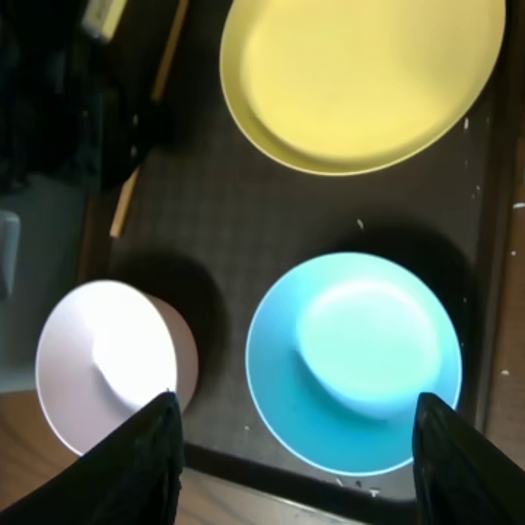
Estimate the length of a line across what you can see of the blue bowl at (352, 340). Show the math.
Real size ≈ 12.5 cm
Edges: (285, 445), (416, 279)
Apparent size = √((416 - 285)² + (445 - 279)²) = 211 px
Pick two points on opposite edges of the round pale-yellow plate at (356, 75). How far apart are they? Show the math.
Real size ≈ 17.0 cm
Edges: (223, 87), (481, 87)
Apparent size = 481 - 223 = 258 px
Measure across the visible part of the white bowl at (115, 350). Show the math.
Real size ≈ 11.5 cm
Edges: (38, 390), (185, 322)
Apparent size = √((185 - 38)² + (390 - 322)²) = 162 px
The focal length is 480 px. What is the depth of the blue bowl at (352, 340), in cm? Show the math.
Depth = focal length × real size / apparent size = 480 × 12.5 / 211 = 28.4 cm
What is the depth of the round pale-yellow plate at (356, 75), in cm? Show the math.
Depth = focal length × real size / apparent size = 480 × 17.0 / 258 = 31.6 cm
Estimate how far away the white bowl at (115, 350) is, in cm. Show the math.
Depth = focal length × real size / apparent size = 480 × 11.5 / 162 = 34.1 cm
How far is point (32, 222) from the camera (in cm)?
35.2
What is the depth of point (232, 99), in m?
0.332
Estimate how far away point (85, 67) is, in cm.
28.0
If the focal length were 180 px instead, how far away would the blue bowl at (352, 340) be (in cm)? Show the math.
Depth = focal length × real size / apparent size = 180 × 12.5 / 211 = 10.7 cm
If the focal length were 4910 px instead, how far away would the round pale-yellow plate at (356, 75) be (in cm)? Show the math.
Depth = focal length × real size / apparent size = 4910 × 17.0 / 258 = 323.5 cm
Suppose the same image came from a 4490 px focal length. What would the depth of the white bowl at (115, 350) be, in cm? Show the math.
Depth = focal length × real size / apparent size = 4490 × 11.5 / 162 = 318.7 cm
